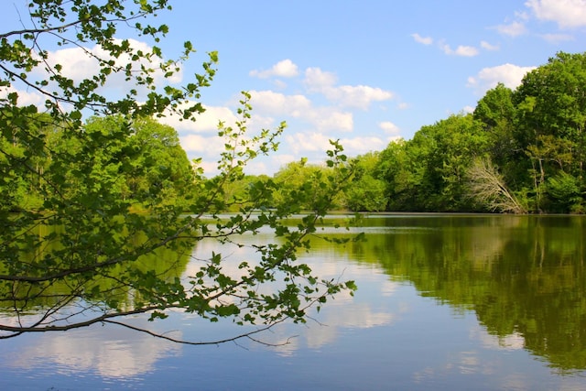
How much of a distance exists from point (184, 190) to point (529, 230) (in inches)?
1268

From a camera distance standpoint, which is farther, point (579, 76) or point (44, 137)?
point (579, 76)

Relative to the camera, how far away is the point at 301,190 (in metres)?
4.40

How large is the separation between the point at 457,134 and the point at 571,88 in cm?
1725

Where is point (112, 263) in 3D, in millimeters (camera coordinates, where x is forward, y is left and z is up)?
(4176, 1142, -428)

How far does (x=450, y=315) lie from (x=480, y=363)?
3.04m

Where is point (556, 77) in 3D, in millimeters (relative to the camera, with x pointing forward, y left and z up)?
(57281, -22806, 10233)

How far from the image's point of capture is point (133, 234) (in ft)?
14.4

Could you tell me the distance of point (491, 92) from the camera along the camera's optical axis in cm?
7794

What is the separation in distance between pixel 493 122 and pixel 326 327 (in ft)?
234

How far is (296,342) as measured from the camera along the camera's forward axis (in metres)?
8.68

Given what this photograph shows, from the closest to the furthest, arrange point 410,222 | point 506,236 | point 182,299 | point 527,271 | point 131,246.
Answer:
point 182,299, point 131,246, point 527,271, point 506,236, point 410,222

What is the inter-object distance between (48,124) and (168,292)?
139 cm

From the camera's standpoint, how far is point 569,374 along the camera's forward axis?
703 cm

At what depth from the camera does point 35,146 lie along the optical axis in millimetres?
3789

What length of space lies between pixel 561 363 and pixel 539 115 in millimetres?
56456

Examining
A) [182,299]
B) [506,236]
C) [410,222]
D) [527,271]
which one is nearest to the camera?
[182,299]

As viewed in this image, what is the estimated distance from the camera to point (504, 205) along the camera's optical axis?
62.0 metres

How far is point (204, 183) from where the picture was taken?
15.9 feet

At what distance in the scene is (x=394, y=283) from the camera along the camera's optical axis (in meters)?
14.5

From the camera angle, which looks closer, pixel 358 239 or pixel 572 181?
pixel 358 239

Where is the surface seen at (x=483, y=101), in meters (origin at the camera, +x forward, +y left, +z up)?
(77.94, -22.50, 11.12)
